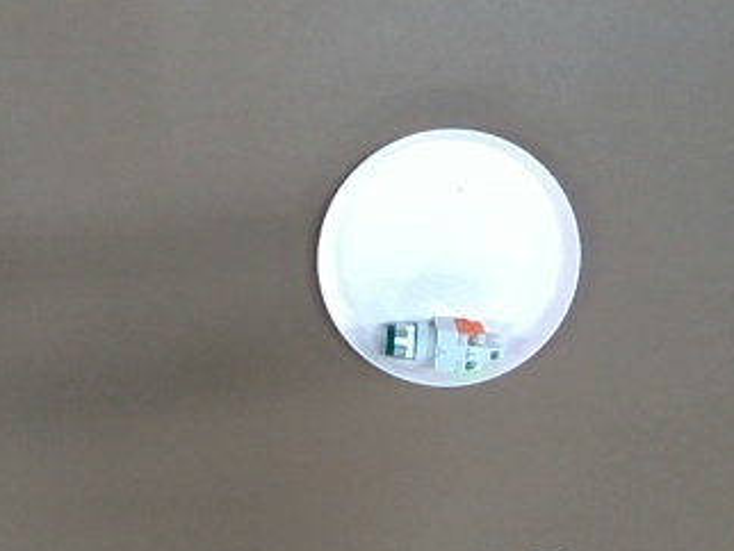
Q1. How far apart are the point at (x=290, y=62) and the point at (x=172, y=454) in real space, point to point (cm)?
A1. 30.5cm

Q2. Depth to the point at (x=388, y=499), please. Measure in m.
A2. 0.680m

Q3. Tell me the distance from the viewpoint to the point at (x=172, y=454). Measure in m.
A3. 0.668m

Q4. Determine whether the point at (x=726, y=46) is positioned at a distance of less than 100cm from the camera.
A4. yep

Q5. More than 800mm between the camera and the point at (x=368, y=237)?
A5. nope

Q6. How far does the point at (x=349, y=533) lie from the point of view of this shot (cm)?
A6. 68.5cm

